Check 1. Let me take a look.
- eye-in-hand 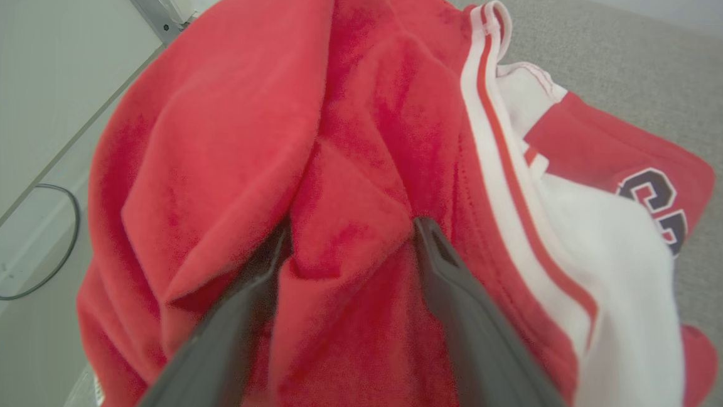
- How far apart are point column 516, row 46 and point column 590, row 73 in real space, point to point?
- 1.8 in.
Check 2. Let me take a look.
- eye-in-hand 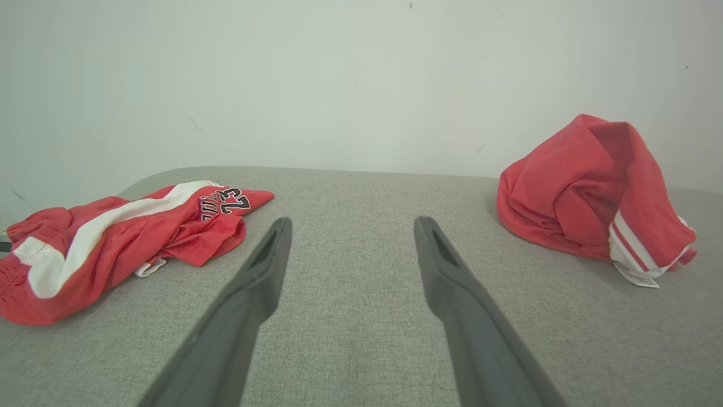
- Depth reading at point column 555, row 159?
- 12.2 in.
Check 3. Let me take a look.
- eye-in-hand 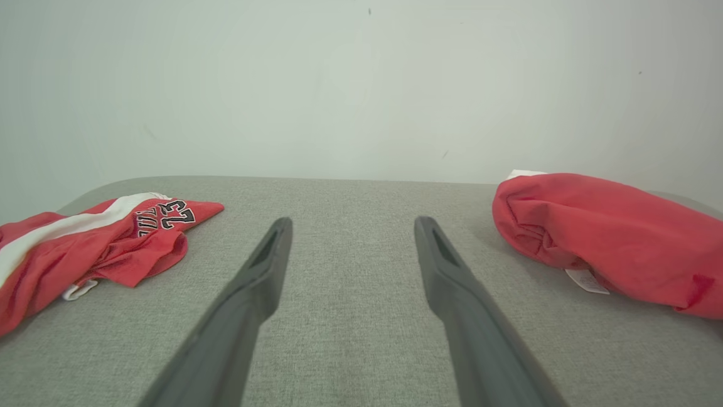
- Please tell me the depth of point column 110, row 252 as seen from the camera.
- 9.4 in.
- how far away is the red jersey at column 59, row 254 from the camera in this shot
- 8.6 in.
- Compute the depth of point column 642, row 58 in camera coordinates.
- 24.2 in.
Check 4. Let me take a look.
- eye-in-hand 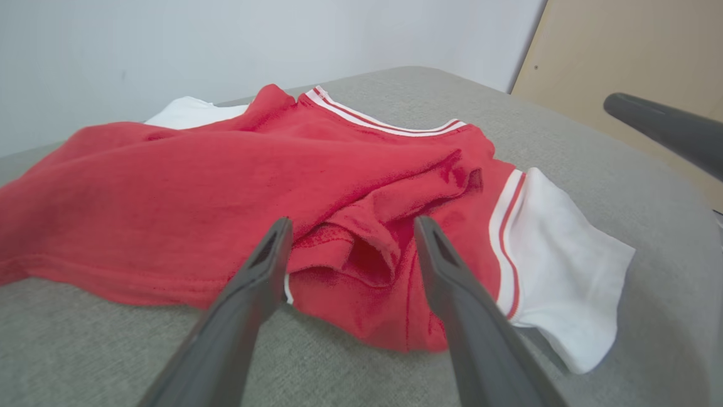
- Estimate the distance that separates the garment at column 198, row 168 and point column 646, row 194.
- 15.8 in.
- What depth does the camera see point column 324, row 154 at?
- 6.2 in.
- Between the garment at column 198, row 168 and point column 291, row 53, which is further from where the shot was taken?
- Point column 291, row 53.
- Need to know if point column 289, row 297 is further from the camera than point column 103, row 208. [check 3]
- No.
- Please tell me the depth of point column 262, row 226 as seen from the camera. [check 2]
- 12.7 in.
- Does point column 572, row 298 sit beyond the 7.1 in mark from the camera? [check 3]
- Yes.
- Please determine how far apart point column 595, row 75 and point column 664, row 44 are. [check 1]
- 2.5 in.
